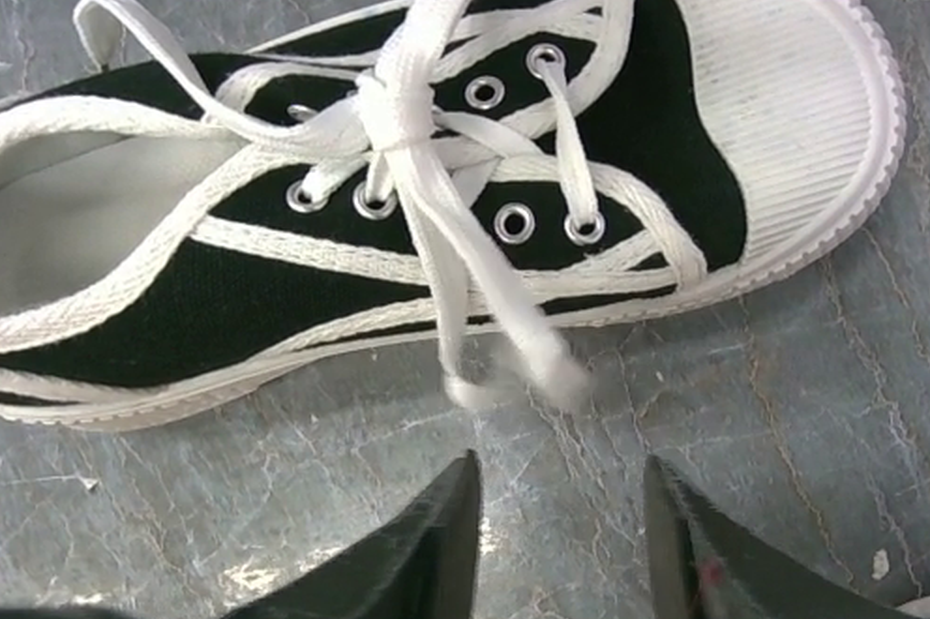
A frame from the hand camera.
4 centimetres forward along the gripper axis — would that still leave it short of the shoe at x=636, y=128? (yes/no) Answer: Yes
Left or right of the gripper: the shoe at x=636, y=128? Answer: The answer is right.
